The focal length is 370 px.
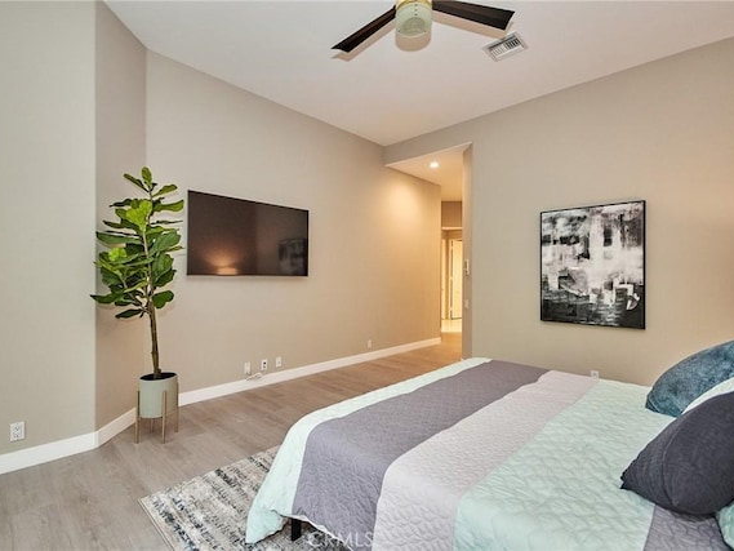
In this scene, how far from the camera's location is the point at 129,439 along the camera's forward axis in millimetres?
2716

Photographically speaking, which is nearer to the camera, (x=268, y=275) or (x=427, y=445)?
(x=427, y=445)

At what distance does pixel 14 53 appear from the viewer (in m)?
2.28

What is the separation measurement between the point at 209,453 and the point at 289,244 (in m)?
2.35

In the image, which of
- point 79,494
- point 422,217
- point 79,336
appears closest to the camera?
point 79,494

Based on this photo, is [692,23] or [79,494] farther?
[692,23]

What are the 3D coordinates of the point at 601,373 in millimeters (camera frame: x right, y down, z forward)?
(2236, 936, 3617)

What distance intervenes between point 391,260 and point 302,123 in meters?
2.36

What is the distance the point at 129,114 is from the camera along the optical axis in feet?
9.74

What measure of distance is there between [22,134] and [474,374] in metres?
3.23

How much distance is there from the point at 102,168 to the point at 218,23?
4.62 ft

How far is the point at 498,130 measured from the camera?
14.2 feet

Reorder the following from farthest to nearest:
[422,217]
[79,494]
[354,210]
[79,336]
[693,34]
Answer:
[422,217], [354,210], [693,34], [79,336], [79,494]

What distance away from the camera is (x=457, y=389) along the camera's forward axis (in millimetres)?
2104

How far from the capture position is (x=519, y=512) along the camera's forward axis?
105cm

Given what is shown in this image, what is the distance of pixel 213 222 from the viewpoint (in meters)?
3.58

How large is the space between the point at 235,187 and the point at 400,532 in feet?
11.4

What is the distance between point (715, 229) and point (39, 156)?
5.02 m

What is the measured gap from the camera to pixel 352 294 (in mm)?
5169

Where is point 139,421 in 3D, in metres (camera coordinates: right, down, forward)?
(-1.76, 1.13, 2.85)

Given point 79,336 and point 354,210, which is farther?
point 354,210

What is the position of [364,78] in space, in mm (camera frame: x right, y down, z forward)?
(-28, -1939, 3672)

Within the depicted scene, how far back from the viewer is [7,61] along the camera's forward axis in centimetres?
225
